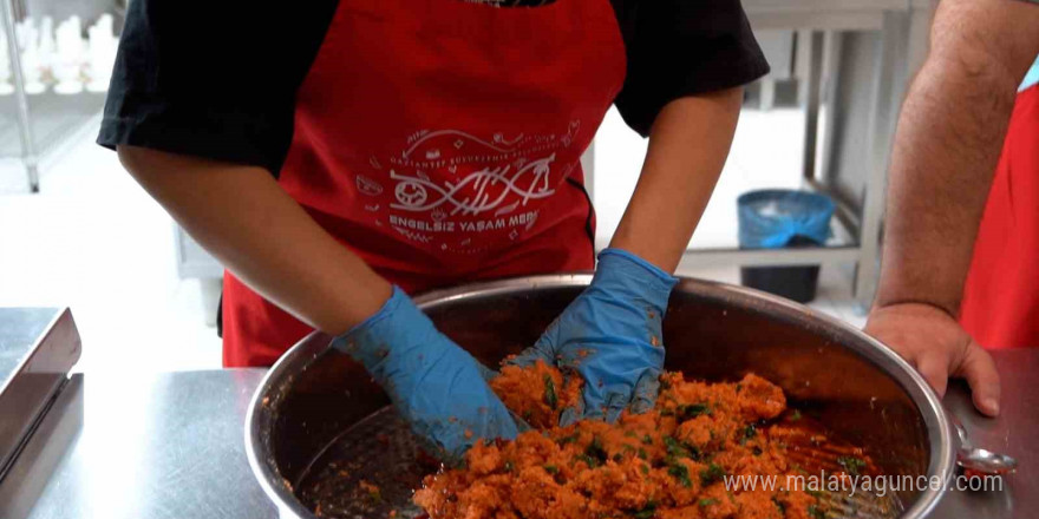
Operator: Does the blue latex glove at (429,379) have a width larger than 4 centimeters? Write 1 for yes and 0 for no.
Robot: 1
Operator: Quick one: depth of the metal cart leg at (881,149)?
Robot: 324.3 centimeters
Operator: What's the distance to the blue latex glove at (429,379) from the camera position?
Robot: 144.5 centimeters
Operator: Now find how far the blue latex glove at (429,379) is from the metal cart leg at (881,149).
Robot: 202.6 centimeters
